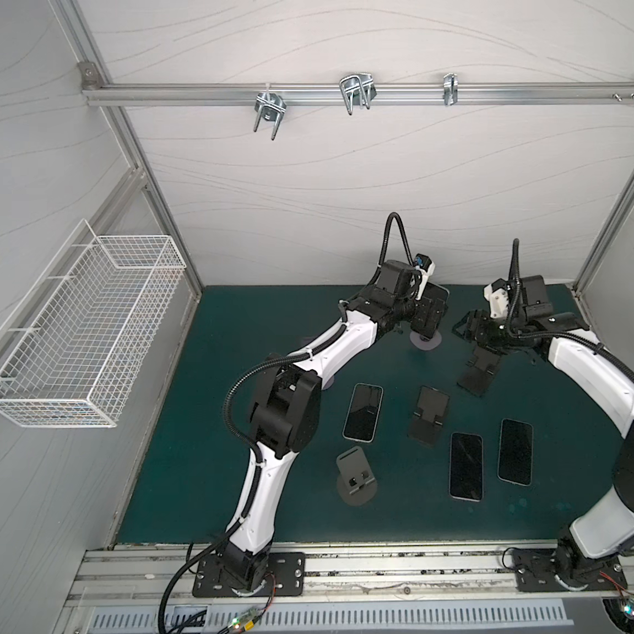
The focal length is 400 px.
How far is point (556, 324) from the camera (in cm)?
63.9
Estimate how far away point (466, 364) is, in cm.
101.1
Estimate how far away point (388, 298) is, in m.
0.77
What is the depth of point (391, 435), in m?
0.93
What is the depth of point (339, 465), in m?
0.79
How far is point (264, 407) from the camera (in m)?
0.59
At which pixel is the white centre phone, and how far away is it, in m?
(352, 428), 0.934 m
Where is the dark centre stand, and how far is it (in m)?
(428, 418), 0.915 m
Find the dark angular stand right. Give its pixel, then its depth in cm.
(477, 378), 102.0 cm
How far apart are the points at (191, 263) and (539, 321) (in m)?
0.98
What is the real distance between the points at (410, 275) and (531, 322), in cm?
23.8
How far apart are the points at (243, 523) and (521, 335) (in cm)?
53.2
